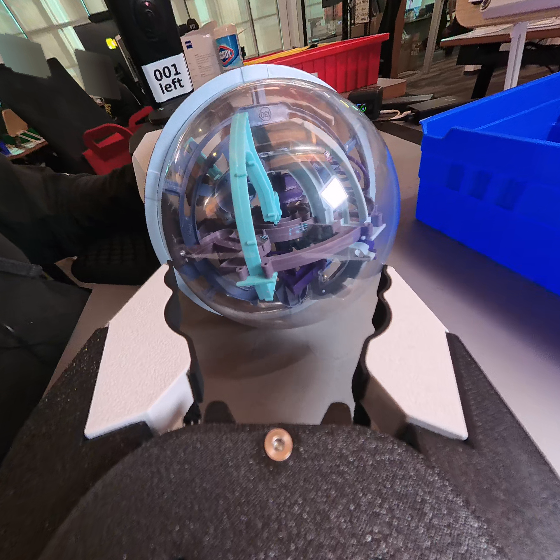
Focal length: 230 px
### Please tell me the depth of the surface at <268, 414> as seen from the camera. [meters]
about 0.160 meters

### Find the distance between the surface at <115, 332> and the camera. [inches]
about 3.2 inches

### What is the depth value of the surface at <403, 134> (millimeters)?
about 481 millimeters

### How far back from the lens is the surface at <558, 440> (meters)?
about 0.125 meters

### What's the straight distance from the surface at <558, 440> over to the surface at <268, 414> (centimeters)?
about 16.1 centimeters

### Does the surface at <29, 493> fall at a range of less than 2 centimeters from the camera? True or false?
false

